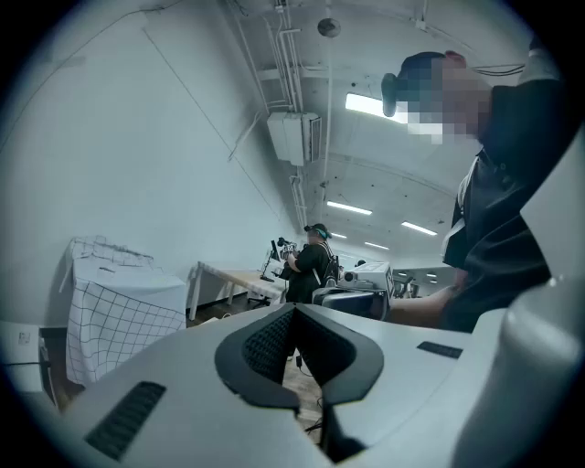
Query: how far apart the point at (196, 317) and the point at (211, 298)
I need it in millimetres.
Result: Measured point to point, the point at (196, 317) and the point at (211, 298) are 421mm apart.
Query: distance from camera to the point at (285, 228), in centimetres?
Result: The point at (285, 228) is at a depth of 435.6cm.
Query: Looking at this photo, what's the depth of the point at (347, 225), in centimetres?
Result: The point at (347, 225) has a depth from the camera of 537.6cm.
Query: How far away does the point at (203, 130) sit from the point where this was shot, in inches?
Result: The range from the camera to the point at (203, 130) is 42.2in.
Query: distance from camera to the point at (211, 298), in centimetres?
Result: The point at (211, 298) appears at a camera distance of 188.5cm.
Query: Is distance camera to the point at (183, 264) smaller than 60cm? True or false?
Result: False.
